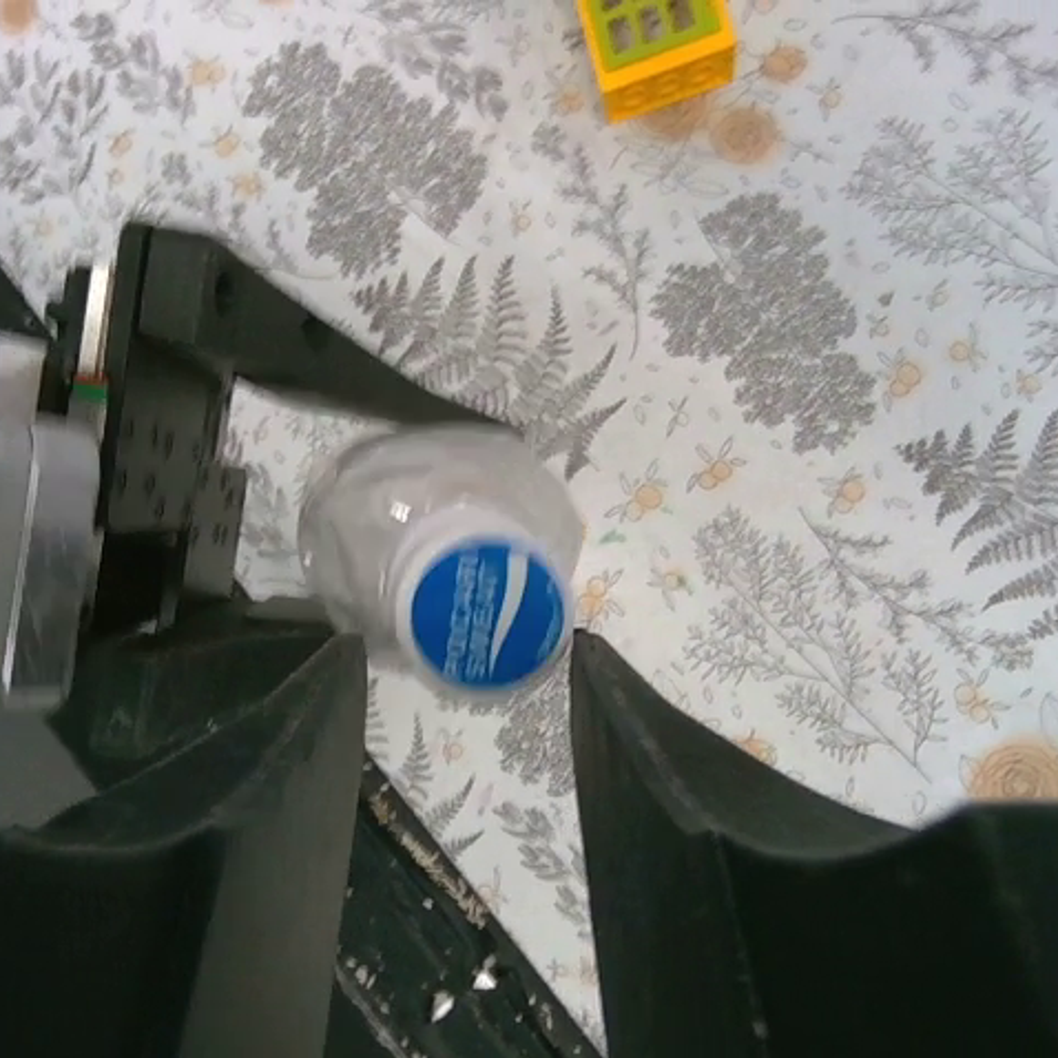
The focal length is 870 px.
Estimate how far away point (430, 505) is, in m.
0.180
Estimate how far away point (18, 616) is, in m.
0.116
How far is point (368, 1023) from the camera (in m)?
0.453
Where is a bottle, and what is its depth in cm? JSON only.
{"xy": [439, 532], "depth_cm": 14.1}
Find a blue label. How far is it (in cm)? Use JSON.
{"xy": [488, 607], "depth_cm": 13.6}
